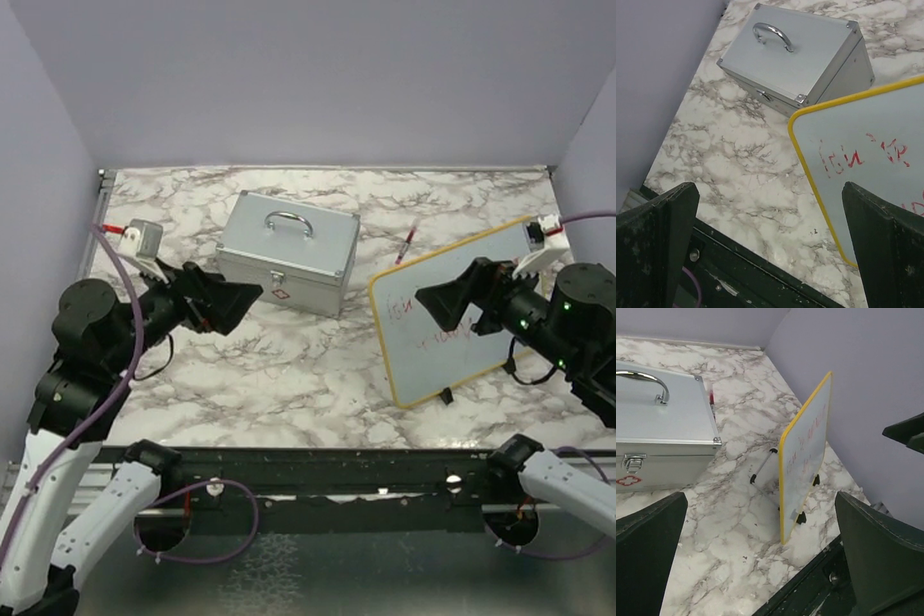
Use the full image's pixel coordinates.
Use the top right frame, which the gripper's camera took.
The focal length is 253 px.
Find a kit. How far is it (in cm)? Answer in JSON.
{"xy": [796, 58], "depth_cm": 42.6}
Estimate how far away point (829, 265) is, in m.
0.445
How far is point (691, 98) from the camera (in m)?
0.809
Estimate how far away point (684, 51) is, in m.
0.852
